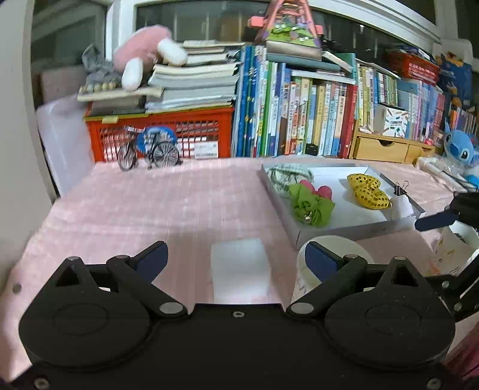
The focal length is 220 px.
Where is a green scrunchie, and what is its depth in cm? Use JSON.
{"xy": [311, 206], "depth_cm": 32.3}
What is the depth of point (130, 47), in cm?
39.5
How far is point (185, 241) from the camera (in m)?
0.312
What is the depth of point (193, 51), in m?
0.453
